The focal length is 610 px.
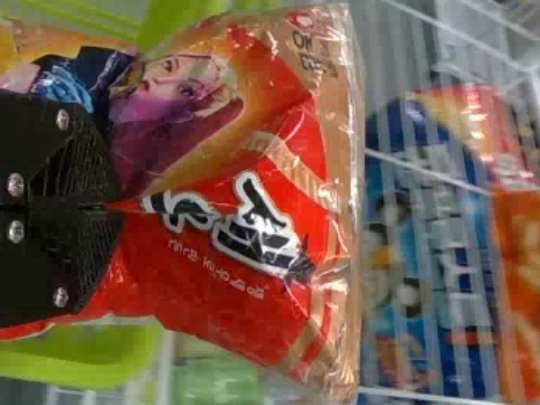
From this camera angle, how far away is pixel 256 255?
0.562ft

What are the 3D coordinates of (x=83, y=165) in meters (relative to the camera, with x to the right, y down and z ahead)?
(-0.049, -0.010, 0.168)

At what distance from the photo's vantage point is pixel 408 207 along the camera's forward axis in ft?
1.67

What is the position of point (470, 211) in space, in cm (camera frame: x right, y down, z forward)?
(16.2, 0.7, 48.0)

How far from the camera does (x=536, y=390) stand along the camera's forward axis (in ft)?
1.24

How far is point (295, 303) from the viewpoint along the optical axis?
17.3 cm

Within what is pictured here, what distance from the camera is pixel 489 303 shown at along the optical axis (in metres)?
0.46

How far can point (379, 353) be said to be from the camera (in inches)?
19.05

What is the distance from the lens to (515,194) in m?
0.43

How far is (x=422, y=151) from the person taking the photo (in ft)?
1.68

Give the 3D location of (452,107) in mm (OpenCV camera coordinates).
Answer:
(160, -83, 526)

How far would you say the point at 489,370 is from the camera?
0.44m
